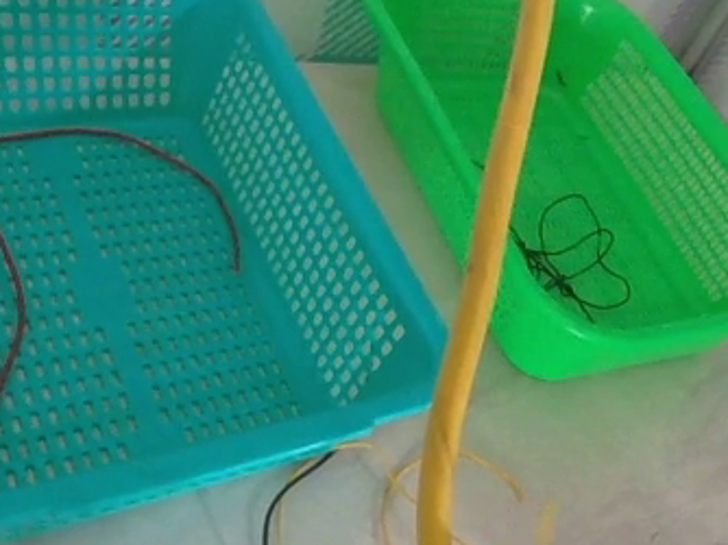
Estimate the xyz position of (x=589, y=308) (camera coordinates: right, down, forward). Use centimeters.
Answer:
(16.9, 2.7, 62.7)

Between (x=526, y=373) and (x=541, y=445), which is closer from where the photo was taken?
(x=541, y=445)

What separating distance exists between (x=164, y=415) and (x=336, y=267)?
12.6cm

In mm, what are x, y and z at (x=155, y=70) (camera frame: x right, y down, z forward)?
(-138, -134, 609)

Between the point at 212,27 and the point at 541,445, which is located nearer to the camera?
the point at 541,445

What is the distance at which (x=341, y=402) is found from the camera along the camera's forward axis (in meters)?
0.496

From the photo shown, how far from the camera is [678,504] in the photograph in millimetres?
536

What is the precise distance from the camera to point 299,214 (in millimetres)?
526

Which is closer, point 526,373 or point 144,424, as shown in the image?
point 144,424

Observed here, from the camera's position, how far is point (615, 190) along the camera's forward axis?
0.730m

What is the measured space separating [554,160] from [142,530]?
462 mm

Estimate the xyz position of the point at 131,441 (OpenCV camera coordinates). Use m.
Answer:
(-0.123, 0.091, 0.465)

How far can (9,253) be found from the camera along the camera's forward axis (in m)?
0.509

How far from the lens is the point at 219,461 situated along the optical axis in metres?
0.359

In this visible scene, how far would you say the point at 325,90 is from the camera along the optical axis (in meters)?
0.718

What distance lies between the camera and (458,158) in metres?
0.544

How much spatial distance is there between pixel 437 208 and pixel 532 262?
3.35 inches

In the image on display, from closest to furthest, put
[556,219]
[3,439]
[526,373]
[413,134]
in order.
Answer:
1. [3,439]
2. [526,373]
3. [413,134]
4. [556,219]

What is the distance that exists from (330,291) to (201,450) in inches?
6.35

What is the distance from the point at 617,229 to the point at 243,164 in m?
0.312

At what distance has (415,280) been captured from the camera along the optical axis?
45.9cm

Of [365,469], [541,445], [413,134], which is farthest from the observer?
[413,134]

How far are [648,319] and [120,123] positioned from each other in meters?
0.405
